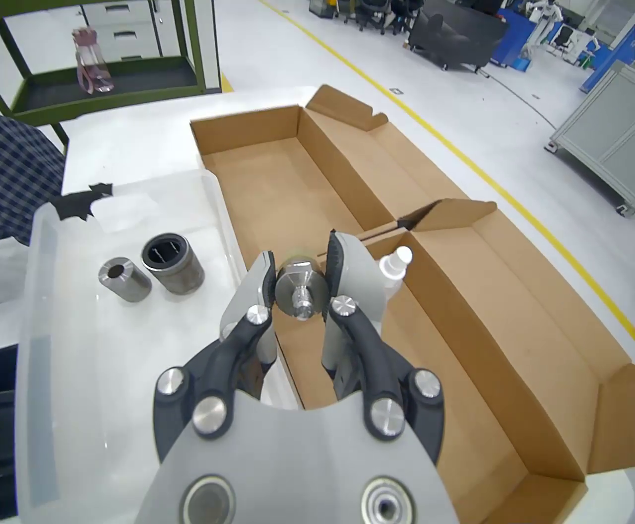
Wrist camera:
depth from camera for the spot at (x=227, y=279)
Seen from the camera, the spot at (x=227, y=279) lies at a depth of 33.0 cm.
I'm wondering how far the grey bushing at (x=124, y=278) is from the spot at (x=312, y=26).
Taking depth into account, the spot at (x=312, y=26) and the grey bushing at (x=124, y=278) are 420.9 cm apart.
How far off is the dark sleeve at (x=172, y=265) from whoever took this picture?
In camera coordinates, the dark sleeve at (x=172, y=265) has a depth of 25.5 cm.
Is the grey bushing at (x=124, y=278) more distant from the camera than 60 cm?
No
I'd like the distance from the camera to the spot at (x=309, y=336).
Seen from the camera, the spot at (x=309, y=336) lies at a depth of 29.7 cm.
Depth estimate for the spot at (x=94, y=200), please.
The z-distance from the camera to the spot at (x=94, y=200) is 26.3 cm.
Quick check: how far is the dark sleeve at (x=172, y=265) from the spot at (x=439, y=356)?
From the dark sleeve at (x=172, y=265) to the spot at (x=439, y=356) it is 34.4 cm.
